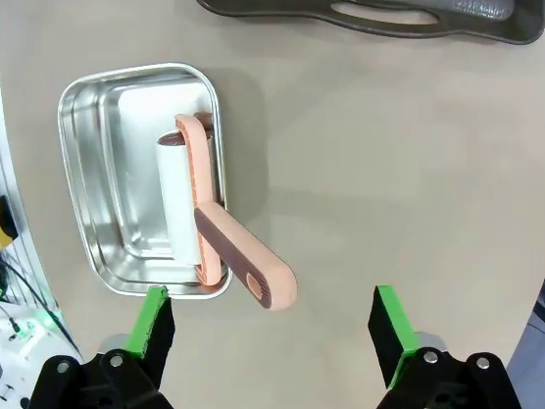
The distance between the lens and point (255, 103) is 0.28 metres.
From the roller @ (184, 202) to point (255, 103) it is 0.10 metres.
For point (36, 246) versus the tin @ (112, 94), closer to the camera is the tin @ (112, 94).
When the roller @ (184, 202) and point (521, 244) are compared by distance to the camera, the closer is the roller @ (184, 202).
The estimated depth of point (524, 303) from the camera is 0.34 metres.
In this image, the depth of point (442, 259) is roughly 0.32 metres.
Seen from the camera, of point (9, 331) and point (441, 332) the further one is point (9, 331).
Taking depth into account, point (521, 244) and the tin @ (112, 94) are 0.42 metres apart.
